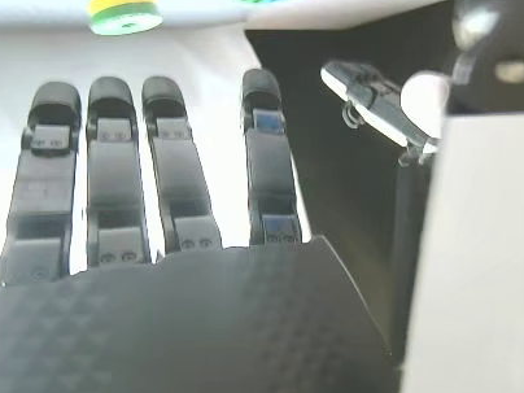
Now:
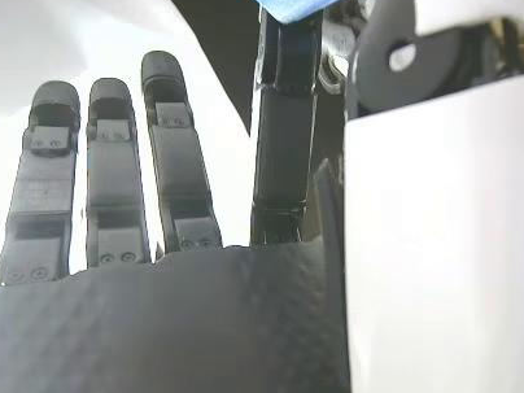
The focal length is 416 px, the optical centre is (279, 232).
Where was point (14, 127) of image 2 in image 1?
hidden
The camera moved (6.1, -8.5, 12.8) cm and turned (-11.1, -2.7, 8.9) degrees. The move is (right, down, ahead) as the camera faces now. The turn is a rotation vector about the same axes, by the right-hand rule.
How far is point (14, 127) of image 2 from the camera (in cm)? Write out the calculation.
In image 1: hidden, so can't triangulate
Depth ≈ 30.6 cm
